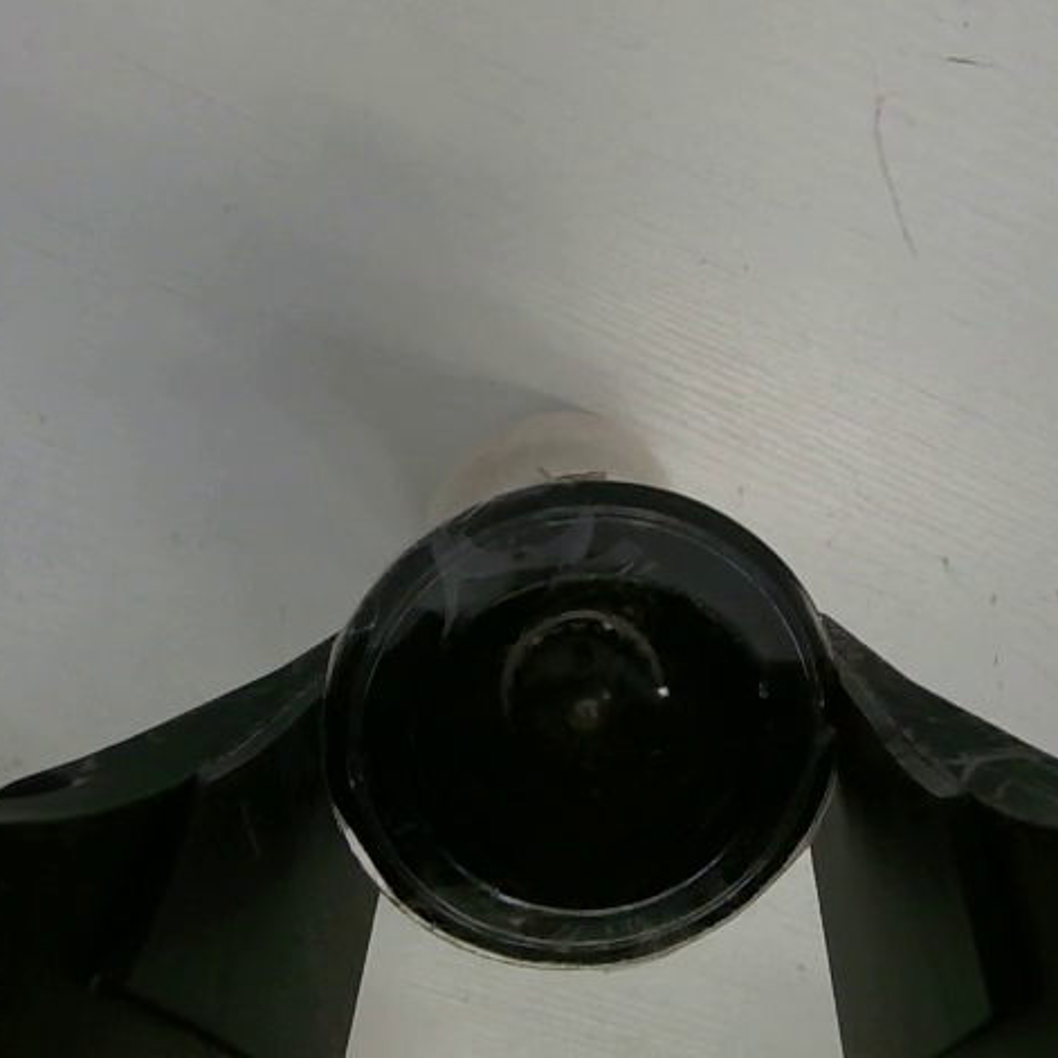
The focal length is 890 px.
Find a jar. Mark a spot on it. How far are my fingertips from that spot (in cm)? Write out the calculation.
Where the fingertips would meet: pixel (602, 626), depth ≈ 14.9 cm
Jar: pixel (582, 744), depth ≈ 10.7 cm
Forward = object depth − fingertip depth = 10.7 − 14.9 = -4.2 cm
Right of the fingertips ≈ -0.1 cm
Down from the fingertips ≈ 0.9 cm
Distance = √(forward² + right² + down²) = √((-4.2)² + (-0.1)² + 0.9²) = 4.3 cm
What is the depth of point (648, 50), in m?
0.209
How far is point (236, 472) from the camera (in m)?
0.220
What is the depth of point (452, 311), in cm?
21.7
